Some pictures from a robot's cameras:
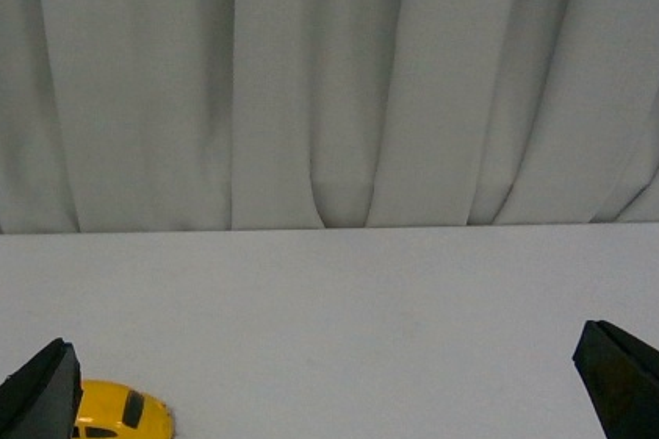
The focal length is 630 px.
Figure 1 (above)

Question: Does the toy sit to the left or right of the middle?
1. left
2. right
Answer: 1

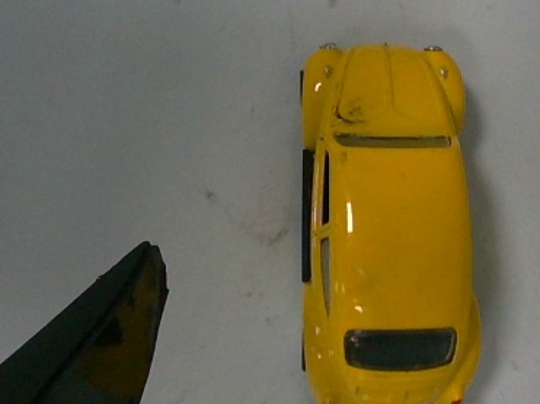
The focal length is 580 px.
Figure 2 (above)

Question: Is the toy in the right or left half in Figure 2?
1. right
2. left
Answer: 1

